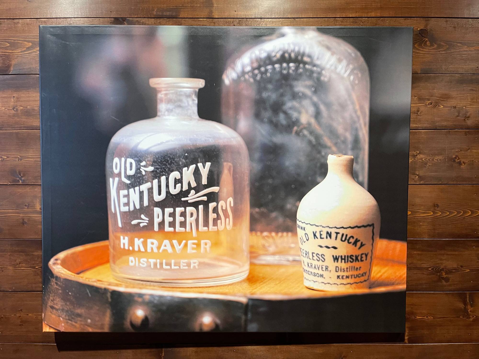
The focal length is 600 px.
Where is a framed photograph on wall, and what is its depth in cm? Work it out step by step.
Position in the image: (223, 177)
Endpoints: (42, 177), (407, 177)
Size in pixels = 407 - 42 = 365 px
Actual size ≈ 91.0 cm
Depth = focal length * actual size / size in pixels = 600 * 91.0 / 365 = 149.6 cm
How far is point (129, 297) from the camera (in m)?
1.498
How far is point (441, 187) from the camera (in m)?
1.557
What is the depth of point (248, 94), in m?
1.502
